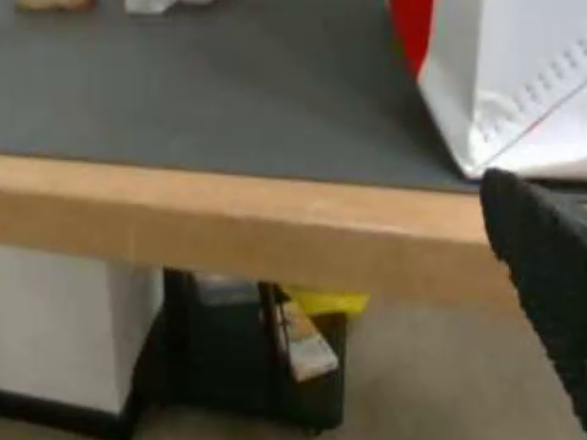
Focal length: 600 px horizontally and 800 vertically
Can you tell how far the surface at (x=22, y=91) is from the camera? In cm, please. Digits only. 33.2
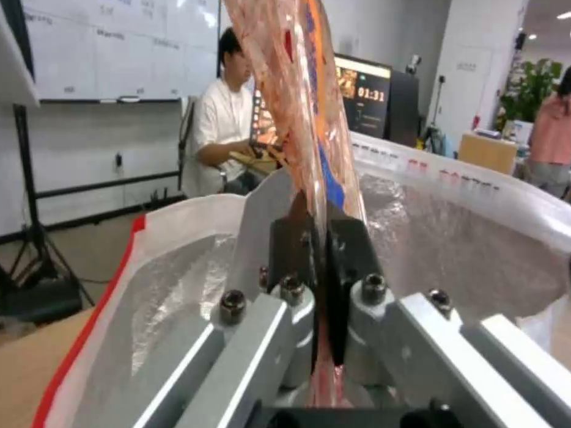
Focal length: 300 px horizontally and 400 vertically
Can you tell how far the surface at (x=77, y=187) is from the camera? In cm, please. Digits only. 245.4
